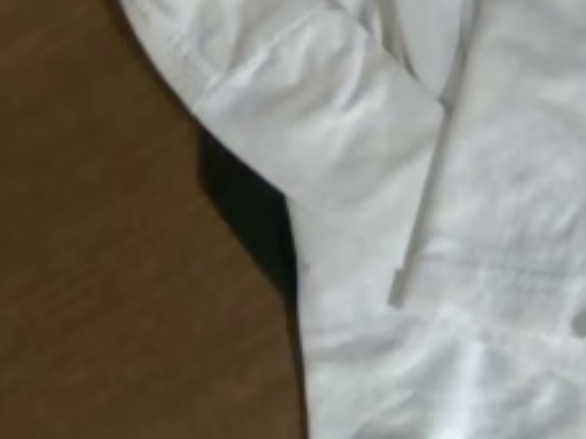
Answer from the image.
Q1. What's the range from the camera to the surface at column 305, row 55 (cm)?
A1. 27.9 cm

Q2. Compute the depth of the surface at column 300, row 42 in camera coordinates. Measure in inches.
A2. 11.0 in

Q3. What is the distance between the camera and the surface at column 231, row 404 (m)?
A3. 0.287 m

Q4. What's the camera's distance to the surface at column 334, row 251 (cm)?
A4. 28.0 cm

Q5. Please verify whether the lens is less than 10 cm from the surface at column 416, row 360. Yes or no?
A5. no

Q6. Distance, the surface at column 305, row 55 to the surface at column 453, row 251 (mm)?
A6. 80 mm

